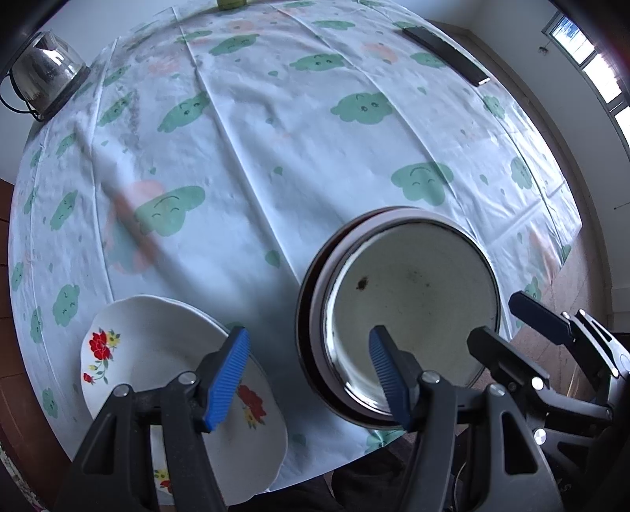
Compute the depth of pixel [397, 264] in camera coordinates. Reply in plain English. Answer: Close to 0.151 meters.
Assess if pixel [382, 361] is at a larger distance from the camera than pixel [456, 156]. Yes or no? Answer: no
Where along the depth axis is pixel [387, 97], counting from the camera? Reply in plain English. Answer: 0.204 meters or so.
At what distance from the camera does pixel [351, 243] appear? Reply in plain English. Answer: Somewhere near 0.116 meters.
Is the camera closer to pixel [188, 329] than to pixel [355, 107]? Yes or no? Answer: yes
